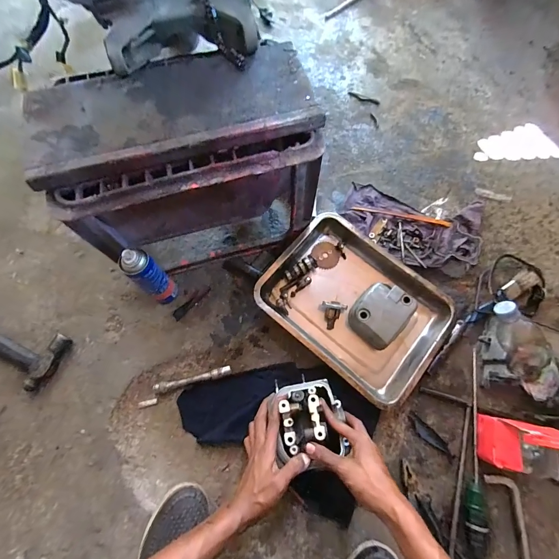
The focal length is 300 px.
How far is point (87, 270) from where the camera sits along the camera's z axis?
68.7cm

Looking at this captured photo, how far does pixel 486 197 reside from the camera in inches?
28.80

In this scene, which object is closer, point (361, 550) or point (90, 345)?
point (361, 550)

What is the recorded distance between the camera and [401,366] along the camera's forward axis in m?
0.606

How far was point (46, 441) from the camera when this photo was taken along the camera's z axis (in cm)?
55.4

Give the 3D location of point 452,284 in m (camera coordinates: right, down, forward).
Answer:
(0.379, 0.011, 0.668)

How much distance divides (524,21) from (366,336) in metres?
1.106

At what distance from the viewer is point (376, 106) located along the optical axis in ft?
2.737

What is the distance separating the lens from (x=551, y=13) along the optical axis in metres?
0.922

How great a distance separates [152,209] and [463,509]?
731 mm

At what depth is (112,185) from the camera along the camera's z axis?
42.7 centimetres

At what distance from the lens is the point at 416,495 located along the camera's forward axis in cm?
53.2

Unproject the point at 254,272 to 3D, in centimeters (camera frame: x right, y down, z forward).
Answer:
(-5.5, -1.6, 66.9)

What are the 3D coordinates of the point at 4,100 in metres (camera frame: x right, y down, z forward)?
(-0.740, -0.482, 0.817)

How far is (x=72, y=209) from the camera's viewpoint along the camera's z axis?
0.416 m

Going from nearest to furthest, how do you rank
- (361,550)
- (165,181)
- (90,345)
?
1. (165,181)
2. (361,550)
3. (90,345)

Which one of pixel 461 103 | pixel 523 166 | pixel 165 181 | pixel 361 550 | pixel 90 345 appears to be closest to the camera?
pixel 165 181

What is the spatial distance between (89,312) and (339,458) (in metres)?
0.558

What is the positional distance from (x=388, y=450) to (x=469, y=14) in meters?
1.241

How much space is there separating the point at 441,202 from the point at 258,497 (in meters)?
0.711

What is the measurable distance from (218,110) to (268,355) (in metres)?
0.449

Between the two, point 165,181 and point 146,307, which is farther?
point 146,307

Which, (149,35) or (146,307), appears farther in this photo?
(146,307)
